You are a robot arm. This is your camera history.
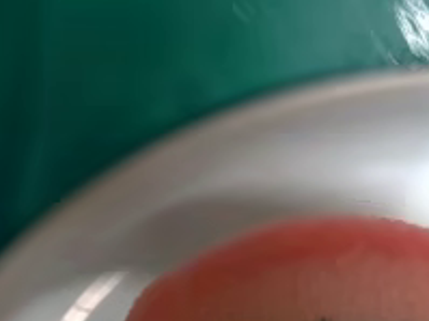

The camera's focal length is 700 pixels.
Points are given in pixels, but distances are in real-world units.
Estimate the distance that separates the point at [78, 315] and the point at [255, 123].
0.043 m
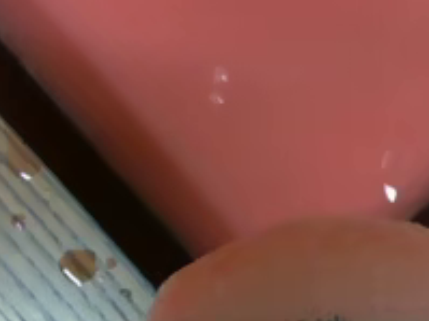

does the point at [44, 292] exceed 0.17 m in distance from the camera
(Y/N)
Y
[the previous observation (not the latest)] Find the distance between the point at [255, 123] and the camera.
0.112 m
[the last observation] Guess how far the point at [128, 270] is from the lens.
0.261 m
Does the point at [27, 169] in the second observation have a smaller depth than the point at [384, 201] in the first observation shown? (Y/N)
N
